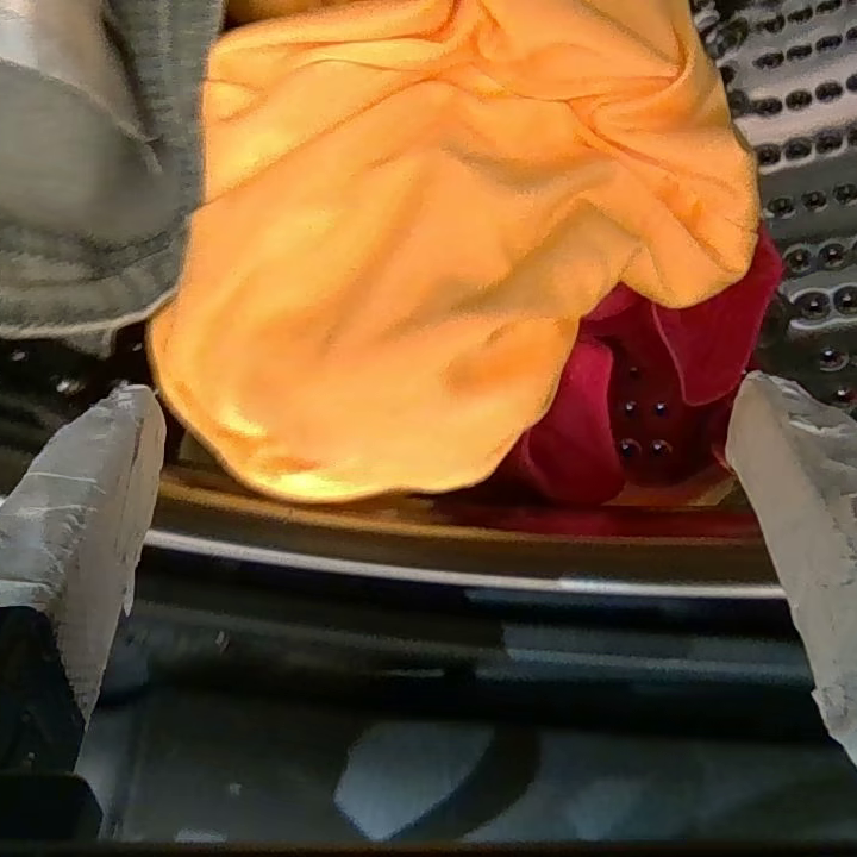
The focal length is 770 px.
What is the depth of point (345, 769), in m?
0.165
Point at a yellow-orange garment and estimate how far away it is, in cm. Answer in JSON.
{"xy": [480, 158], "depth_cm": 15.9}
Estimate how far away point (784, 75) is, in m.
0.305
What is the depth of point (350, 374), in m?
0.164
